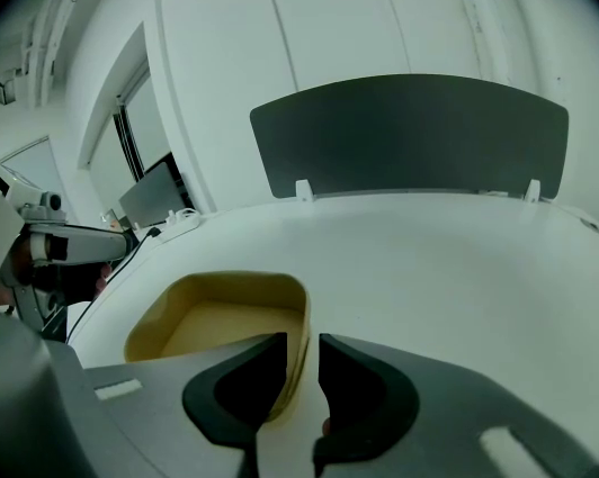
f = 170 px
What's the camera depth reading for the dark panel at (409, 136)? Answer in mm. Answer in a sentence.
Relative to the camera, the dark panel at (409, 136) sits at a depth of 281 millimetres.
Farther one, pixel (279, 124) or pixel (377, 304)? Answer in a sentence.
For pixel (279, 124) versus pixel (377, 304), the deeper object is pixel (279, 124).
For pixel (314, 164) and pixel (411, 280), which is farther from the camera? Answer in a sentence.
Ranking pixel (314, 164) and pixel (411, 280) by depth, the farther comes out as pixel (314, 164).
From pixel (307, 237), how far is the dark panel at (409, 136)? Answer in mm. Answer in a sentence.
The Euclidean distance from pixel (307, 237) to the dark panel at (409, 136) measures 292 millimetres.
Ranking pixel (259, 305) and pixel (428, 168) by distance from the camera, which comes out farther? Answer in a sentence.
Of pixel (259, 305) and pixel (428, 168), the one sitting further away is pixel (428, 168).
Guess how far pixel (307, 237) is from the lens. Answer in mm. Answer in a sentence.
Measured from the camera, pixel (307, 237) is 279 millimetres away.
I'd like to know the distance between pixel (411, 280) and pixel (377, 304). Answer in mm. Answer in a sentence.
The straight-line distance between pixel (411, 280) and pixel (377, 304) is 50 millimetres.
